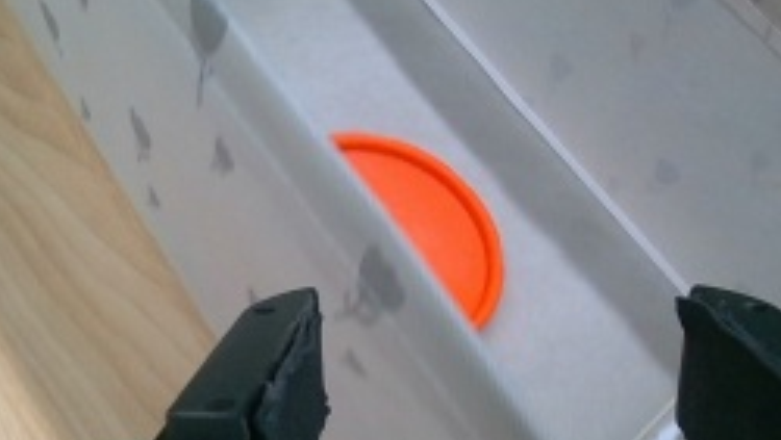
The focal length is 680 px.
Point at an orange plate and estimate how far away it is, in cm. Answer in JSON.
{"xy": [429, 201], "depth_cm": 40.6}
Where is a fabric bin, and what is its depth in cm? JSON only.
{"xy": [691, 138], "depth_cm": 41.2}
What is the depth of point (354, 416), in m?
0.245
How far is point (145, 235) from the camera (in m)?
0.366
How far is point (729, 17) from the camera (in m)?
0.363
